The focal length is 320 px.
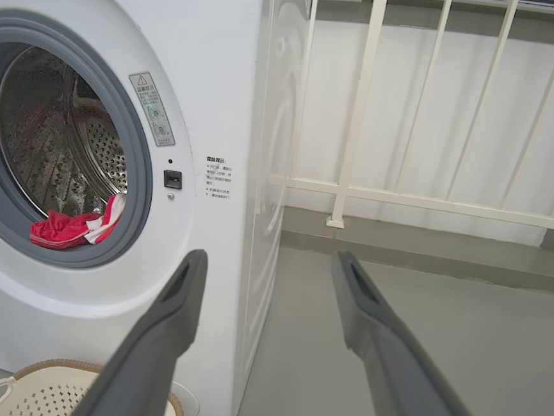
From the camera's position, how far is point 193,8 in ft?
0.999

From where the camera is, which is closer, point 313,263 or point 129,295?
point 129,295

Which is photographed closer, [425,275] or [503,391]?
[503,391]

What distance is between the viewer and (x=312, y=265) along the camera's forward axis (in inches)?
46.19

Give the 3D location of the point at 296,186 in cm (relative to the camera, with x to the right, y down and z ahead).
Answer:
(8.3, -9.1, 136.1)

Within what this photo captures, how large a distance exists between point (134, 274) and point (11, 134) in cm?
45.0

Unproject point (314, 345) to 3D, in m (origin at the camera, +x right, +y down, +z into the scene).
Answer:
(0.096, 0.354, 0.788)

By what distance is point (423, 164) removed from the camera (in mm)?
1340

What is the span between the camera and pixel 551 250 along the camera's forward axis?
53.43 inches

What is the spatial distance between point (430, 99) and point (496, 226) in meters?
0.630

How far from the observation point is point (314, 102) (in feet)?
4.324

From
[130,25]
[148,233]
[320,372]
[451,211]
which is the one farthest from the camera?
[451,211]

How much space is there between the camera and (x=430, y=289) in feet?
3.646

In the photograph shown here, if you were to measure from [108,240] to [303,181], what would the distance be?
3.282 feet

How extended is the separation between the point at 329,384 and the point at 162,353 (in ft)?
2.366

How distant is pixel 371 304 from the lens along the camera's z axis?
80 millimetres

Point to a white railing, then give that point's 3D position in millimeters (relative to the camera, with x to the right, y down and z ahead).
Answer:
(465, 208), at (729, 2, 1250)

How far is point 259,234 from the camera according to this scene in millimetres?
481
